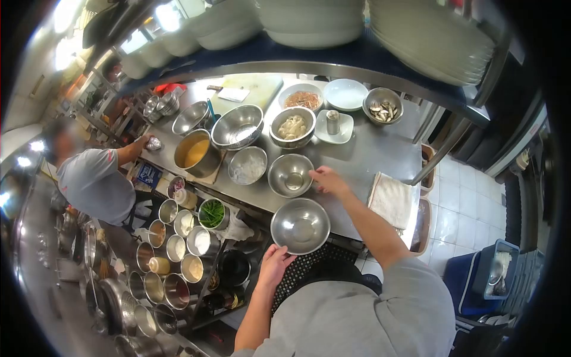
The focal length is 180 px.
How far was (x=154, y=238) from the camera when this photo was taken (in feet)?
2.599

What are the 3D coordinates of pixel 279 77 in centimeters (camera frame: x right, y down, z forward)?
(1.7, -57.6, 90.3)

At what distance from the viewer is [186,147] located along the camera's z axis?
0.754 meters

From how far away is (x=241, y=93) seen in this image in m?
0.897

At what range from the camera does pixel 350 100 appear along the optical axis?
2.277ft

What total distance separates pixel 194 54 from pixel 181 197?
1.725ft

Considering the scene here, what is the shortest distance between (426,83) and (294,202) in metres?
0.555

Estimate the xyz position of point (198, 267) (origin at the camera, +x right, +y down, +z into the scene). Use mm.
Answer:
(-339, 381, 674)

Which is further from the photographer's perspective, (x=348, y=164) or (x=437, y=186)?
(x=437, y=186)

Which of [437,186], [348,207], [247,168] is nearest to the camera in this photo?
[348,207]

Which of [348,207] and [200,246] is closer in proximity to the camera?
[348,207]

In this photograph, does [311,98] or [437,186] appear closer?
[311,98]

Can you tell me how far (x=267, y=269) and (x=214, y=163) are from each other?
0.508m

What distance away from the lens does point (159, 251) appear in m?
0.679

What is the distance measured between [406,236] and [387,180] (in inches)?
8.24

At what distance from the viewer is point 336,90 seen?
721 millimetres

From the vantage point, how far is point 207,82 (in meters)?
1.150

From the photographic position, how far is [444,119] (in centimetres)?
97.3

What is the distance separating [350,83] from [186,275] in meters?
1.101

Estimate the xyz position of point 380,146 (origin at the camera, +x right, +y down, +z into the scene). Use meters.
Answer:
(0.405, -0.130, 0.615)

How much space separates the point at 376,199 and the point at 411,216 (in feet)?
0.487

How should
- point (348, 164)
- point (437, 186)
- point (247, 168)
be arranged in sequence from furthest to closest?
point (437, 186) > point (247, 168) > point (348, 164)

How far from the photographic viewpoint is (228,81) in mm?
1025
